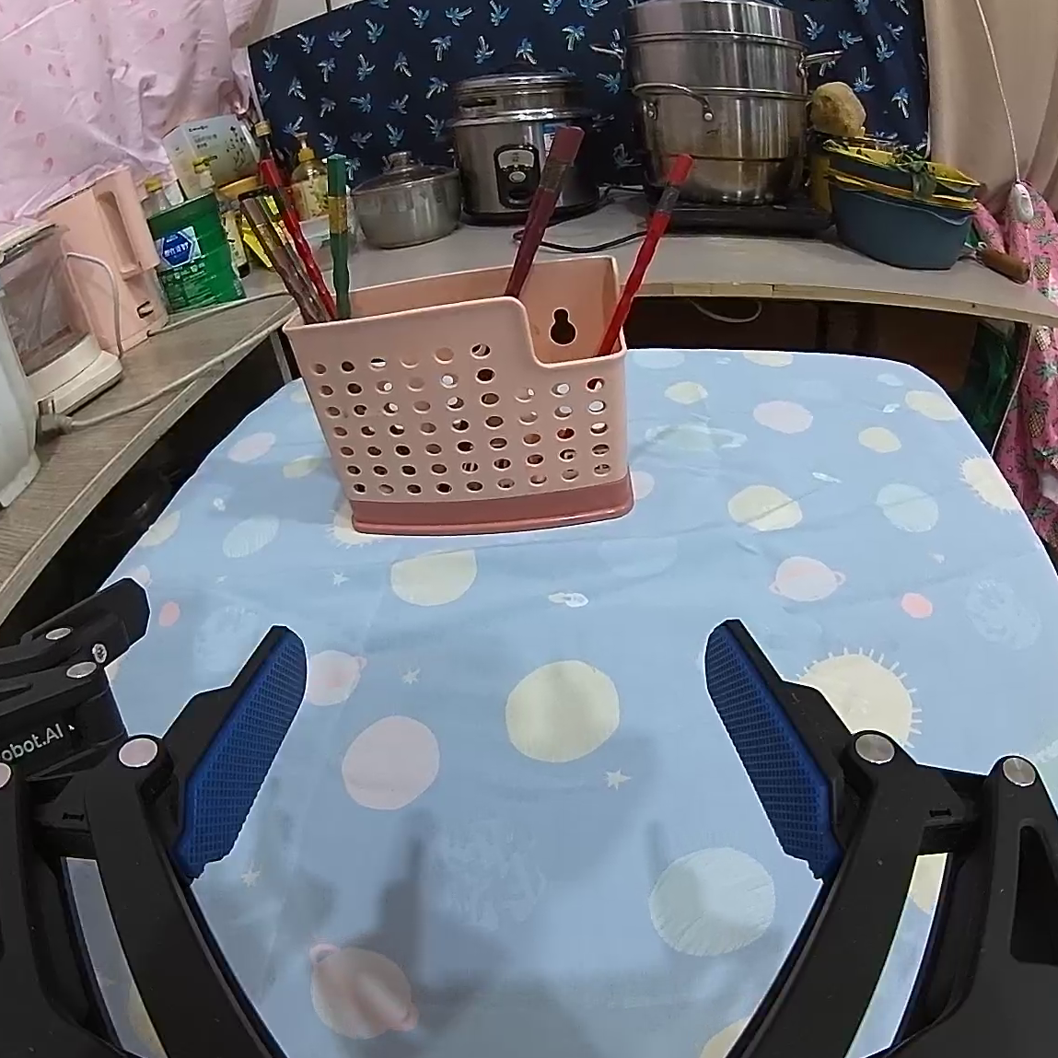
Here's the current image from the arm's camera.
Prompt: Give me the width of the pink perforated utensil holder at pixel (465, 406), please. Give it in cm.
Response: 17.7 cm.

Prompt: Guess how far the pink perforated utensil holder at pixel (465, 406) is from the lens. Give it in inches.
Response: 12.0 in.

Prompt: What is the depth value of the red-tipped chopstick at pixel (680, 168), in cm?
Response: 27.8 cm.

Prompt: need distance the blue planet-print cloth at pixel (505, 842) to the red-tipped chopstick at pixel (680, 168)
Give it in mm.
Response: 348 mm.

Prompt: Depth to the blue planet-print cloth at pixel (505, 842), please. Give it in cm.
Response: 20.0 cm.

